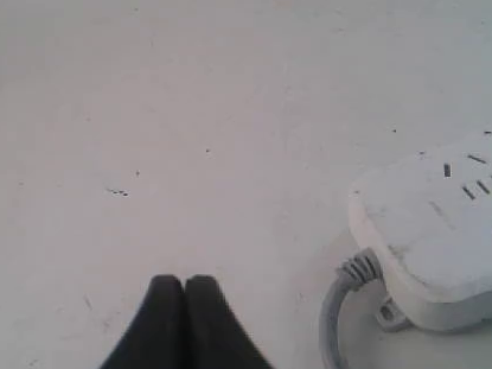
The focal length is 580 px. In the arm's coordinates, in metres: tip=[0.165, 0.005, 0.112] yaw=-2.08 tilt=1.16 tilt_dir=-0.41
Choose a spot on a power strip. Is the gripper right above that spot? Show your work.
Power strip: pixel (462, 243)
Where the gripper would land: below the picture
Gap right in the picture ≈ 0.082 m
Gap up in the picture ≈ 0.062 m
Picture right, in the arm's axes = (cos(yaw), sin(yaw)) = (cos(-2.08), sin(-2.08)) = (-0.487, -0.873)
Picture up, in the arm's axes = (-sin(yaw), cos(yaw)) = (0.873, -0.487)
Move = gap right * picture right + gap up * picture up = 0.082 * (-0.487, -0.873) + 0.062 * (0.873, -0.487) = (0.014, -0.102) m
Target = tip + move = (0.165, 0.005) + (0.014, -0.102) = (0.179, -0.097) m
Distance to move = sqrt(0.014^2 + (-0.102)^2) = 0.103 m
Lined up (within 0.02 m)? 0.103 >= 0.02, so no
